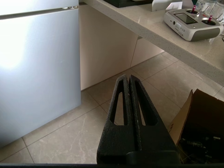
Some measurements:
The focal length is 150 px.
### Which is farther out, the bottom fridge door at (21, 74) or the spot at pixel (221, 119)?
spot at pixel (221, 119)

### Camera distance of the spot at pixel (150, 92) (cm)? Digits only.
142.5

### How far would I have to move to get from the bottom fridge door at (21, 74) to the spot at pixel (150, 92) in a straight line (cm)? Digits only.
107.0

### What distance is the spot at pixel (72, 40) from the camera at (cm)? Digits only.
80.6

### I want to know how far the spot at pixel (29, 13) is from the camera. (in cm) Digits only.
60.7

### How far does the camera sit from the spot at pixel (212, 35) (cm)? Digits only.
48.8

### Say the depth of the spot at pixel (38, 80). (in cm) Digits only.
81.7

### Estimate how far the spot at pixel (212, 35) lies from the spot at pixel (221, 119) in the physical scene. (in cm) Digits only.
76.1

